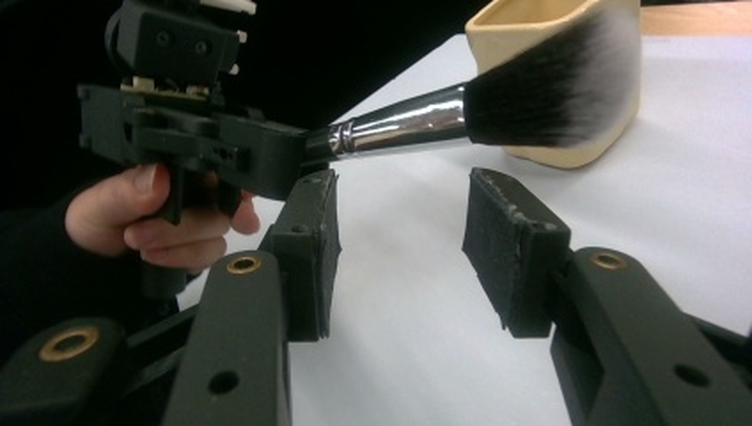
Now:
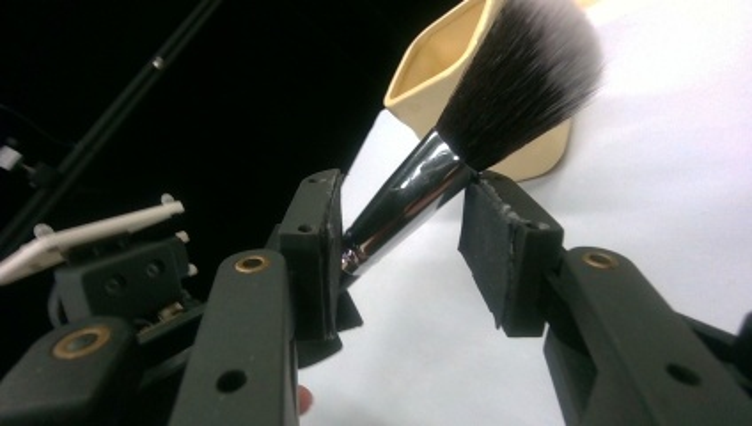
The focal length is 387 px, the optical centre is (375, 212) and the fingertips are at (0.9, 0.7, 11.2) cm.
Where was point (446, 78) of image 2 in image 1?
[535, 30]
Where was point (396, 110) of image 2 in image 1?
[473, 38]
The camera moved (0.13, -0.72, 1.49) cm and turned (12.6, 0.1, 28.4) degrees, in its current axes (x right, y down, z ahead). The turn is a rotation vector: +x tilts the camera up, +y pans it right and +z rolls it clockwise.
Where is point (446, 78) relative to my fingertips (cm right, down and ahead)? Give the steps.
Same point in image 1: (535, 30)
Lens distortion: small
Without the rotation = (535, 30) rotated by (-12.6, -0.1, -28.4) degrees = (443, 75)
Disparity in x = 443 - 446 = -3 px, too small to triangulate
Depth by eye ~ 22.4 cm
Right of the camera = (x - centre x) * depth / focal length = (446 - 375) * 22.4 / 387 = 4.1 cm
Down from the camera = (y - centre y) * depth / focal length = (78 - 212) * 22.4 / 387 = -7.8 cm
Offset = (right, down, depth) - fingertips = (4.1, -7.8, 22.4) - (0.9, 0.7, 11.2) = (3.2, -8.5, 11.2) cm
Between the fingers? no
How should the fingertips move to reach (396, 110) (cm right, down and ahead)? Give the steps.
Same point in image 1: (473, 38)
Lens distortion: small
Without the rotation = (473, 38) rotated by (-12.6, -0.1, -28.4) degrees = (397, 107)
Disparity in y = 107 - 110 = -3 px, too small to triangulate
Depth by eye ~ 26.4 cm
Right of the camera = (x - centre x) * depth / focal length = (396 - 375) * 26.4 / 387 = 1.4 cm
Down from the camera = (y - centre y) * depth / focal length = (110 - 212) * 26.4 / 387 = -7.0 cm
Offset = (right, down, depth) - fingertips = (1.4, -7.0, 26.4) - (0.9, 0.7, 11.2) = (0.5, -7.7, 15.2) cm
Between the fingers? no
